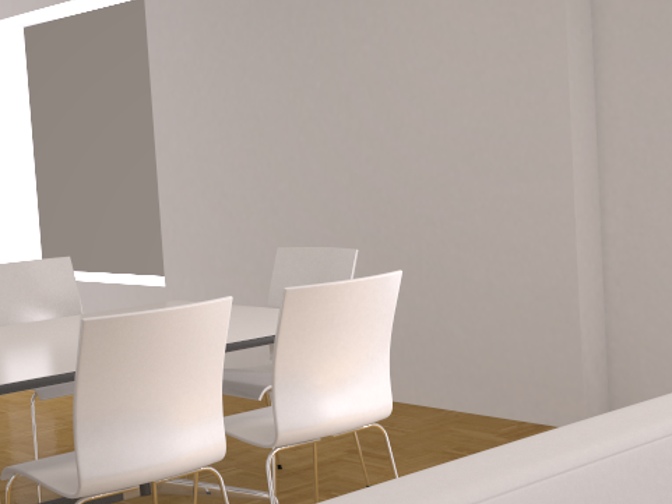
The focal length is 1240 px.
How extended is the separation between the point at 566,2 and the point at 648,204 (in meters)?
0.94

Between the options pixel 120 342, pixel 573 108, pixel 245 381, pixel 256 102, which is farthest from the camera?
pixel 256 102

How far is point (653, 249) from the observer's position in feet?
17.7

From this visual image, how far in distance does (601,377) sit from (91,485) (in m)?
3.05

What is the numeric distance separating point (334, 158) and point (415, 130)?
0.62 m

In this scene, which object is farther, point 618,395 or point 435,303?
point 435,303

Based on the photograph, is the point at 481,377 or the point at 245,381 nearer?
the point at 245,381

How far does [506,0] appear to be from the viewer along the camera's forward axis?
563cm

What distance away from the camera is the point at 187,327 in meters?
3.27

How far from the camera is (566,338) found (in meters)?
5.57

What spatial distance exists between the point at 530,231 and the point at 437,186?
593mm

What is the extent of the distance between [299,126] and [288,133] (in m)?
0.10

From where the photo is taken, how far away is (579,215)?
5.49 m

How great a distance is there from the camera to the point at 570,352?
5561mm

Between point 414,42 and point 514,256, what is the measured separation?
3.88ft

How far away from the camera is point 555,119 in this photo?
550cm

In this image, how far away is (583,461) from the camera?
1754mm

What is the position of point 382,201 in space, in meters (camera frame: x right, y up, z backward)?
(0.23, 0.26, -6.35)

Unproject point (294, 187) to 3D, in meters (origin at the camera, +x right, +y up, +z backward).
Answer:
(-0.23, 0.36, -6.85)

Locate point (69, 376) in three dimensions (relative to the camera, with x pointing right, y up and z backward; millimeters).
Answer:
(-765, -356, -3519)

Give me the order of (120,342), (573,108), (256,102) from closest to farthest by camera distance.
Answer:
(120,342), (573,108), (256,102)

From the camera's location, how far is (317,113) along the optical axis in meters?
6.65

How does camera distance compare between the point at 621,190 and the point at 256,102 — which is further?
the point at 256,102
